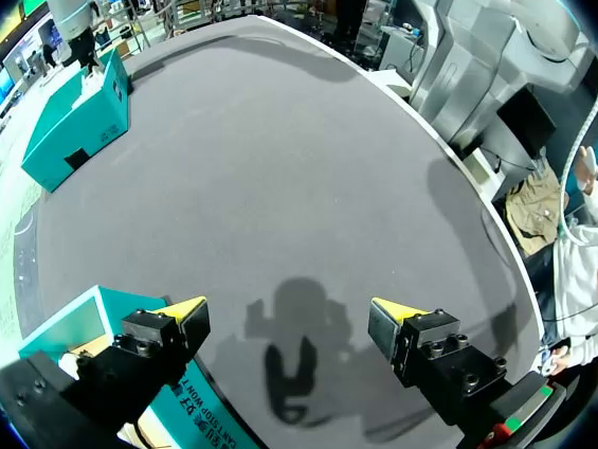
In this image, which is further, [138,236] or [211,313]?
[138,236]

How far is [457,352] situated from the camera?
0.183 ft

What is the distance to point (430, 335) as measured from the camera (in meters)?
0.07

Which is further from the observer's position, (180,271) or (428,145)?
(428,145)

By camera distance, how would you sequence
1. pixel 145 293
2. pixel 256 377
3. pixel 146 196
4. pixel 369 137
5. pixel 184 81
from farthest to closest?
pixel 184 81 → pixel 369 137 → pixel 146 196 → pixel 145 293 → pixel 256 377

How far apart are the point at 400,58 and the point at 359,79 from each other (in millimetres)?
802

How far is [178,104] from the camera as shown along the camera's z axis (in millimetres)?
411

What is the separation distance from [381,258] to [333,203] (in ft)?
0.36

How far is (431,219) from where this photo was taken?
1.139 feet

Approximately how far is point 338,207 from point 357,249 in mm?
71

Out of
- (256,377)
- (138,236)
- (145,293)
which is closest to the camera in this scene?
(256,377)

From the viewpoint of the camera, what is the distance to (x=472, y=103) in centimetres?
49.5

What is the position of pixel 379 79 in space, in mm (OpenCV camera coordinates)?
(389, -697, 869)

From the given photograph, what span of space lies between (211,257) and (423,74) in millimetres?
904

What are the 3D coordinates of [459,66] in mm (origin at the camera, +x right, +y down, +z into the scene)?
(483, -473, 409)

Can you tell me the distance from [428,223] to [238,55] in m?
0.66

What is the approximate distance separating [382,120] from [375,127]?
0.04 meters

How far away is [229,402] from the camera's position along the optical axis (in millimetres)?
221

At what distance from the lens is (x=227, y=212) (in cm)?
32.3

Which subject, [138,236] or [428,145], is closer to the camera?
[138,236]

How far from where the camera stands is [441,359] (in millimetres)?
55

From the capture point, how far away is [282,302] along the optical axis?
28.2 centimetres

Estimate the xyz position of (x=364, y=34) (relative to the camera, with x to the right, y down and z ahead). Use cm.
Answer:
(67.2, -194.4, 160.3)
